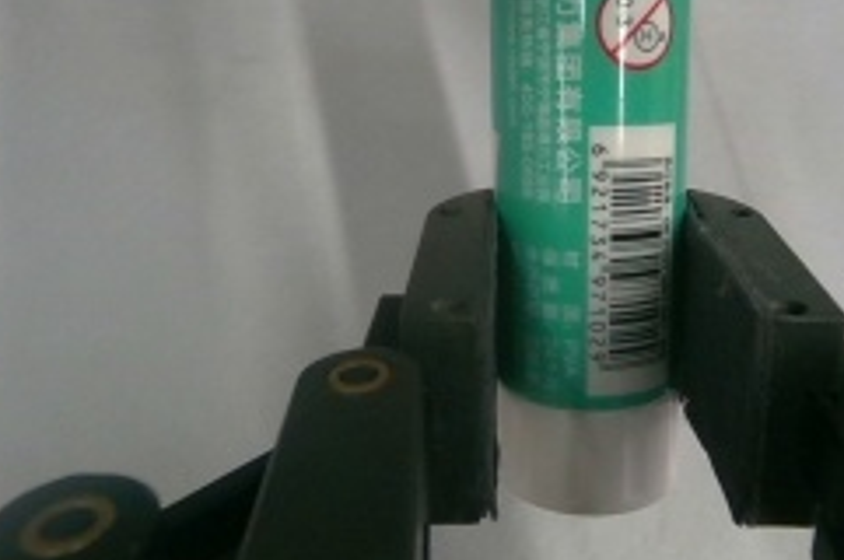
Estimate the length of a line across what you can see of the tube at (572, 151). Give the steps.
Actual span: about 2.0 cm
Endpoints: (500, 150), (686, 155)
Apparent span = sqrt((686 - 500)^2 + (155 - 150)^2) = 186 px
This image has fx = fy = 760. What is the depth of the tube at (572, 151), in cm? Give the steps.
Depth = focal length * actual span / apparent span = 760 * 2.0 / 186 = 8.2 cm
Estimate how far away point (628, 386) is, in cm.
8.3
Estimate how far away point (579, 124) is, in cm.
7.7
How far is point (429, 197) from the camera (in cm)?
15.4
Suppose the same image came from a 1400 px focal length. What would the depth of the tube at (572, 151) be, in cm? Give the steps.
Depth = focal length * actual span / apparent span = 1400 * 2.0 / 186 = 15.1 cm
